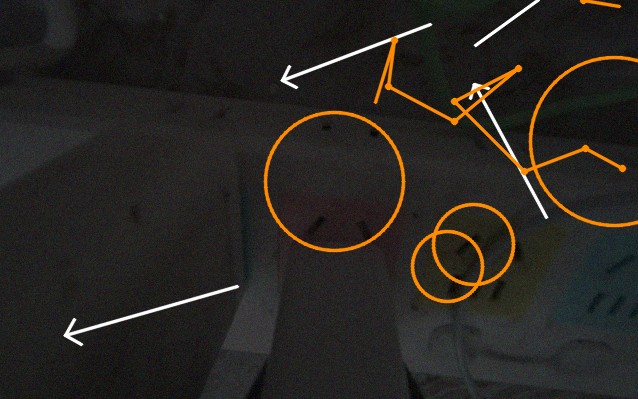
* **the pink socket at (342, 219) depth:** 9 cm
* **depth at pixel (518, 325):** 10 cm
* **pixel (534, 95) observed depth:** 10 cm
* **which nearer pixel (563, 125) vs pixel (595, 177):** pixel (595, 177)
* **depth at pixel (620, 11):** 8 cm
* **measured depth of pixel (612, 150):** 9 cm
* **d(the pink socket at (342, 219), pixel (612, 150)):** 8 cm
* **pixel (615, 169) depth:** 8 cm
